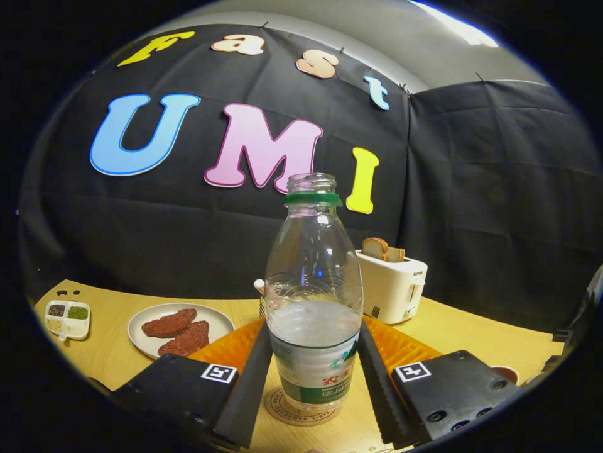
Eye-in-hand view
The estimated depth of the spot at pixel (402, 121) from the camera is 94.1 cm.
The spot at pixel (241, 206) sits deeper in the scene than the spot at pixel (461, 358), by 47.5 cm.
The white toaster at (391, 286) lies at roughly 38.4 cm from the camera.
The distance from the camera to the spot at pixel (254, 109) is 52.0 cm.
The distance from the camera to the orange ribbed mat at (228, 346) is 9.4 cm.
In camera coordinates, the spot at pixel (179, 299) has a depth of 43.7 cm.
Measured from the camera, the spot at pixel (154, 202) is 41.1 cm away.
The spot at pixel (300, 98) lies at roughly 60.1 cm from the camera.
